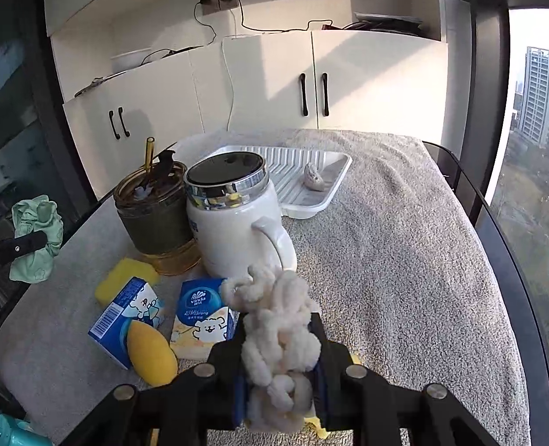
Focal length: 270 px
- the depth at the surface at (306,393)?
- About 75 millimetres.
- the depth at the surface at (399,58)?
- About 580 millimetres.
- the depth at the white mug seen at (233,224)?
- About 221 millimetres.
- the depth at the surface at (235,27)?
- About 957 millimetres.
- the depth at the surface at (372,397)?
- About 61 millimetres.
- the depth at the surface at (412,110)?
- About 655 millimetres.
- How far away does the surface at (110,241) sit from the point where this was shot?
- About 375 millimetres.
